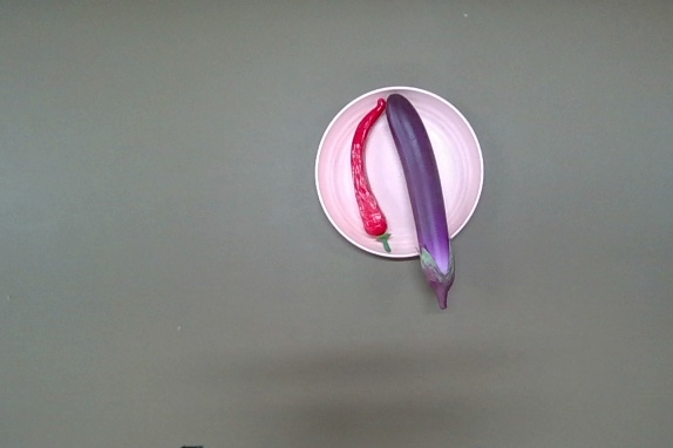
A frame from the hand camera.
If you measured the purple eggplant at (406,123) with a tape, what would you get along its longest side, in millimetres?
I'd say 230 millimeters.
